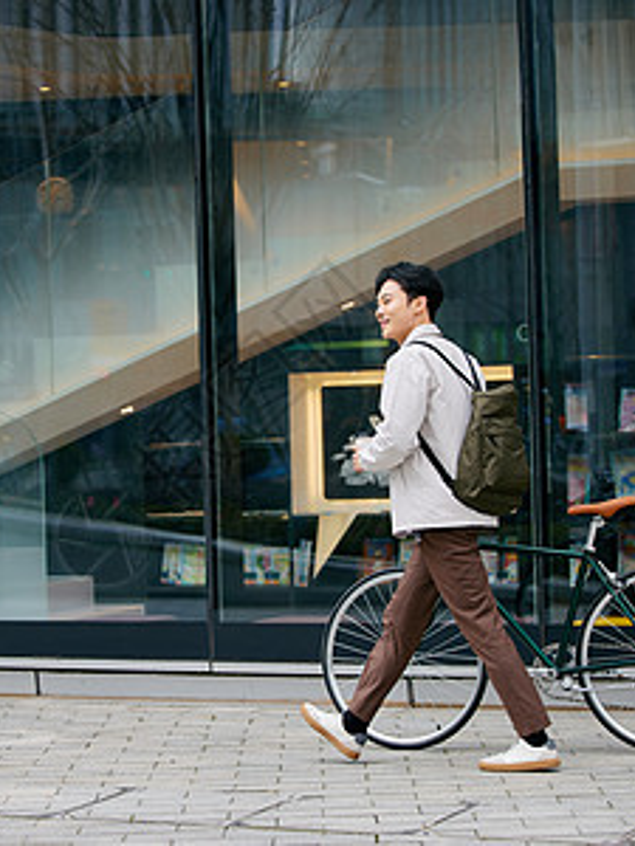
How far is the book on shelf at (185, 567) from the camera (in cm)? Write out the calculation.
Opposite edges: (160, 565), (206, 565)
True size ~ 24.0 cm
Size in pixels = 206 - 160 = 46 px
Focal length ~ 1720 px
Depth = focal length * true size / size in pixels = 1720 * 24.0 / 46 = 897.4 cm
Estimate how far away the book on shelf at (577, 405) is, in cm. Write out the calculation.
Opposite edges: (576, 384), (576, 430)
True size ~ 23.0 cm
Size in pixels = 430 - 384 = 46 px
Depth = focal length * true size / size in pixels = 1720 * 23.0 / 46 = 860.0 cm
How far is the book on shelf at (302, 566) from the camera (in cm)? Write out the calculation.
Opposite edges: (303, 540), (302, 587)
True size ~ 24.5 cm
Size in pixels = sqrt((303 - 302)**2 + (587 - 540)**2) = 47 px
Depth = focal length * true size / size in pixels = 1720 * 24.5 / 47 = 896.6 cm
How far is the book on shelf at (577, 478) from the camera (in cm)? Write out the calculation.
Opposite edges: (577, 454), (577, 503)
True size ~ 23.9 cm
Size in pixels = 503 - 454 = 49 px
Depth = focal length * true size / size in pixels = 1720 * 23.9 / 49 = 838.9 cm
